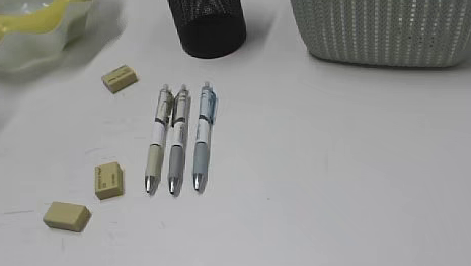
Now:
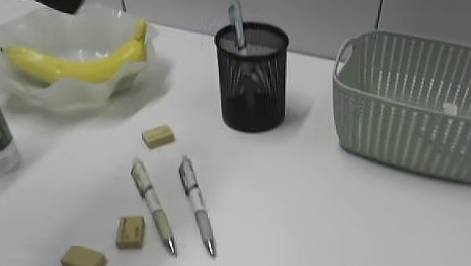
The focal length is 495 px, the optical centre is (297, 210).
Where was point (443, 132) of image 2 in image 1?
[409, 14]
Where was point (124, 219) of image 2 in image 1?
[98, 168]
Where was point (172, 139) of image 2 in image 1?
[135, 79]
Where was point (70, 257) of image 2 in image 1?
[52, 215]
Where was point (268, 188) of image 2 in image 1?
[241, 111]
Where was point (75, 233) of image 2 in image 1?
[54, 190]
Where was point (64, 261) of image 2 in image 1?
[47, 220]
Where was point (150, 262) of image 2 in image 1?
[133, 207]
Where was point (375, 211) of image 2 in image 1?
[353, 115]
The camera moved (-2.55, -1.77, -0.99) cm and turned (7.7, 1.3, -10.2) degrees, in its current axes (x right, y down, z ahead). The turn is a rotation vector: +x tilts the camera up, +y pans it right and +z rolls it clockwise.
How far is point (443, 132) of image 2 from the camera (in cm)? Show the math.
Same point in image 1: (409, 14)
Lens distortion: small
Without the rotation = (409, 14) rotated by (-7.7, -1.3, 10.2) degrees = (419, 109)
Parallax in x = 419 - 443 = -24 px
Pixels from centre = 419 - 297 = 122 px
Depth = (focal length · move right - pixels from centre · move ahead) / parallax = (495 · (-2.55) - 122 · (-0.99)) / (-24) = (-1262.25 - (-120.78)) / (-24) = -1141.47 / (-24) = 47.6 cm
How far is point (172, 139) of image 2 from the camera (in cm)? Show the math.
Same point in image 1: (135, 79)
Lens distortion: small
Without the rotation = (135, 79) rotated by (-7.7, -1.3, 10.2) degrees = (147, 120)
Parallax in x = 147 - 172 = -25 px
Pixels from centre = 147 - 297 = -150 px
Depth = (focal length · move right - pixels from centre · move ahead) / parallax = (495 · (-2.55) - (-150) · (-0.99)) / (-25) = (-1262.25 - 148.5) / (-25) = -1410.75 / (-25) = 56.4 cm
